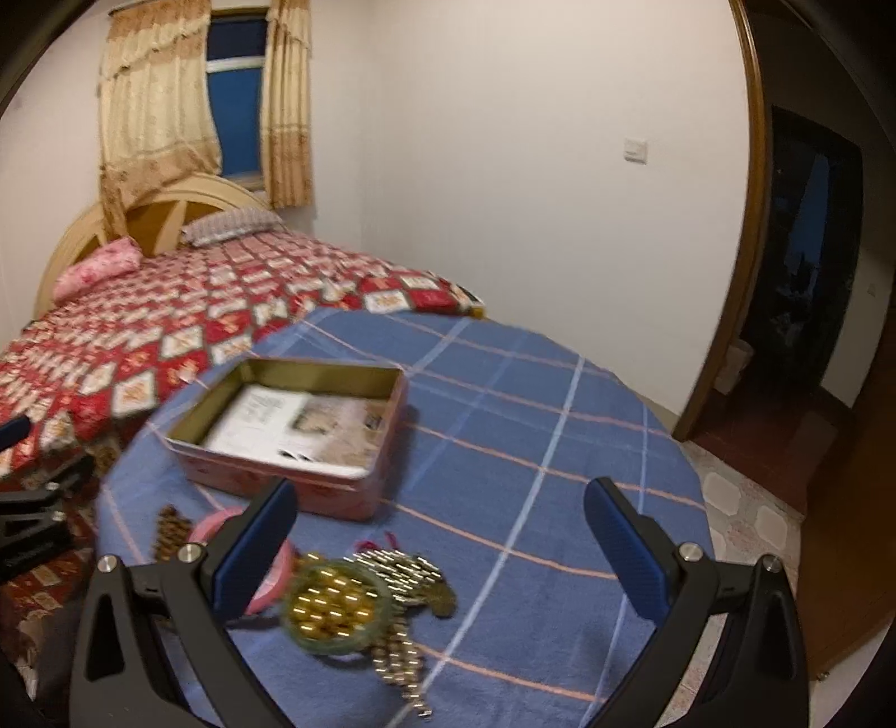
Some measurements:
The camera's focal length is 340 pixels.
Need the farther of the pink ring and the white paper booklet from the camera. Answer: the white paper booklet
